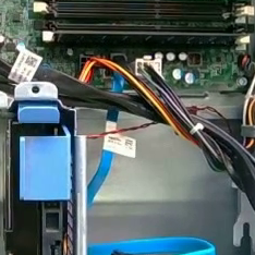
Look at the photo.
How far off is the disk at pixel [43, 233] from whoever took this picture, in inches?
7.0 inches.
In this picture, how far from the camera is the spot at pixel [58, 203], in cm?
Maybe 17.9 centimetres.
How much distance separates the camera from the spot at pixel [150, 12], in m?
Somewhere near 0.325 metres.
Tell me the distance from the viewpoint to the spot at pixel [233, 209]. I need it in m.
Approximately 0.367 metres.
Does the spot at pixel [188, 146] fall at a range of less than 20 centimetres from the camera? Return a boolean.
False
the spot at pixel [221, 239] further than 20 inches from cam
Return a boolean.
False
